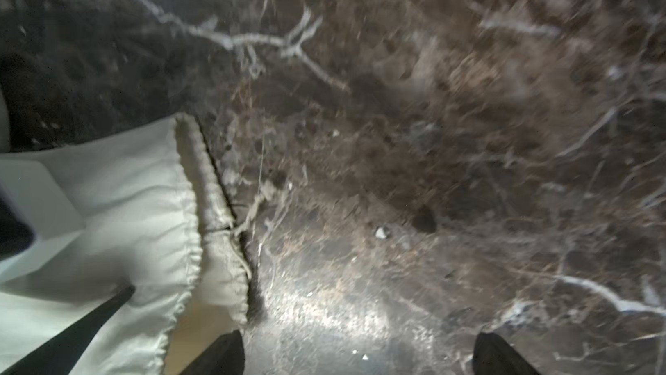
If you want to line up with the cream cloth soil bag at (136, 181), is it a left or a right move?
Pretty sure it's left.
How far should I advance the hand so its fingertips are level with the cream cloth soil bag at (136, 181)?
10.3 cm or so.
